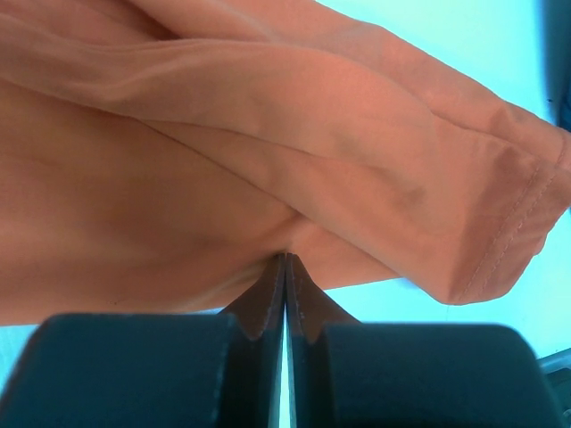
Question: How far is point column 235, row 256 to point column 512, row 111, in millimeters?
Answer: My estimate is 132 millimeters.

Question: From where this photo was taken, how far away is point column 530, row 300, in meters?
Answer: The camera is 0.229 meters from point column 530, row 300.

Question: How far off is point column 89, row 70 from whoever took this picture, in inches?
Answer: Looks like 4.0 inches.

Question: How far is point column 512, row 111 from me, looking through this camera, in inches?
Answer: Approximately 5.8 inches.

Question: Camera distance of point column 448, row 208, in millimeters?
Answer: That's 152 millimeters.

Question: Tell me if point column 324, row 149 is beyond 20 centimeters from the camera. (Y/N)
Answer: N

